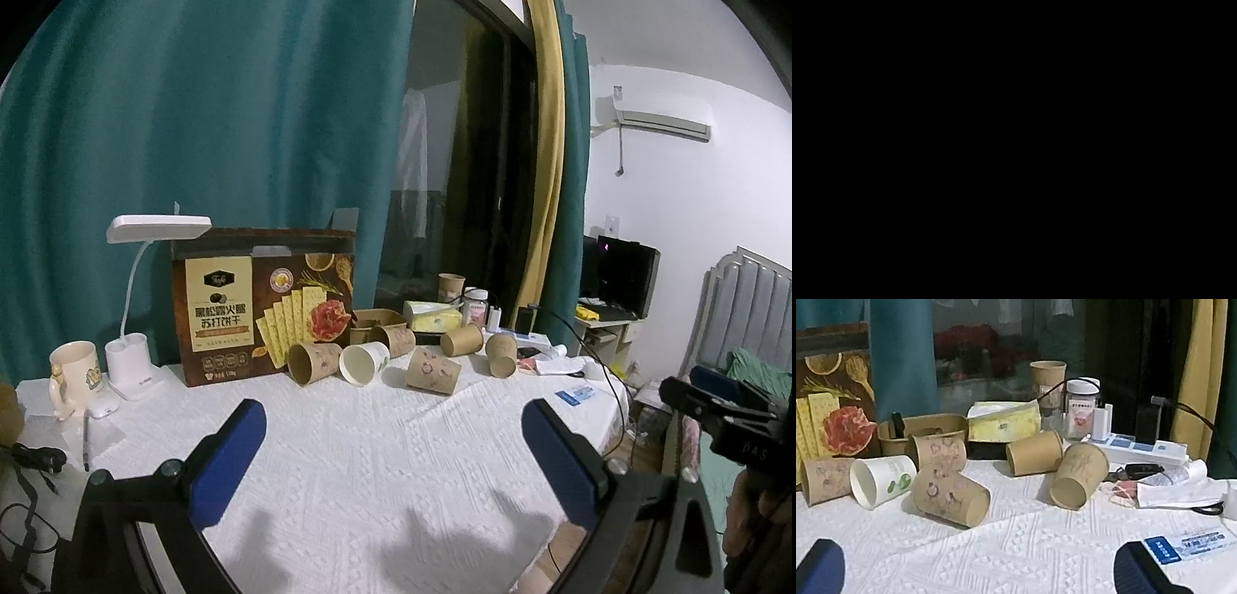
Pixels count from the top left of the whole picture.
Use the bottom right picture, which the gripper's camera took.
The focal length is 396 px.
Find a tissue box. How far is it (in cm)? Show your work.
Position in the image: (1004, 422)
Edge pixels: (968, 423), (1041, 421)
Size in the image = sqrt((1041 - 968)^2 + (423 - 421)^2) = 73 px
Physical size ≈ 12.6 cm
Distance from the camera = focal length * physical size / size in the image = 396 * 12.6 / 73 = 68.4 cm
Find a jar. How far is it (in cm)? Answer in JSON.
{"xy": [1080, 403], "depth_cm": 75.0}
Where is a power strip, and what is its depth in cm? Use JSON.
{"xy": [1146, 449], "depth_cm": 65.4}
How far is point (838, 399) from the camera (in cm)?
60.2
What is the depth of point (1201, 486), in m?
0.523
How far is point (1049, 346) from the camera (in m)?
1.429
